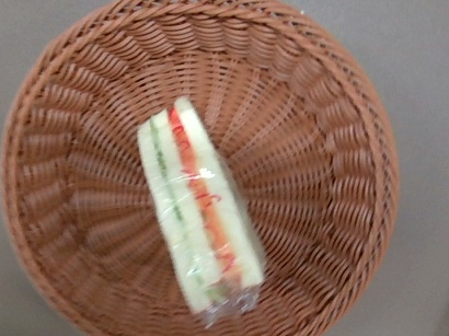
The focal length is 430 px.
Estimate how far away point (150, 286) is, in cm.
38.4
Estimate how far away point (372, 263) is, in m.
0.32
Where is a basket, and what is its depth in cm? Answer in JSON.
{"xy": [312, 128], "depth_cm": 32.8}
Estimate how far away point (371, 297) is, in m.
0.39
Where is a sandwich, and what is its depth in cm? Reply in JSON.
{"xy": [200, 219], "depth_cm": 27.0}
